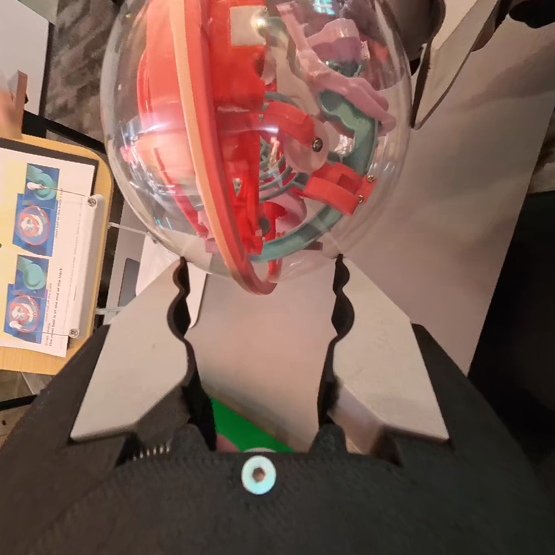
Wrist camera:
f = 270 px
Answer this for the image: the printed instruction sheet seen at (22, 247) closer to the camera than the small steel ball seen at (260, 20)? No
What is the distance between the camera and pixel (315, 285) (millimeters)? About 367 millimeters
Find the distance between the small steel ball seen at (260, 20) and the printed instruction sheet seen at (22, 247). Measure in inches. About 18.4 inches
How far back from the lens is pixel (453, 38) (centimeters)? About 11.3 centimeters
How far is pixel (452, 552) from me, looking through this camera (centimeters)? About 4.1 centimeters
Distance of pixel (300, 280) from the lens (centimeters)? About 37.9 centimeters
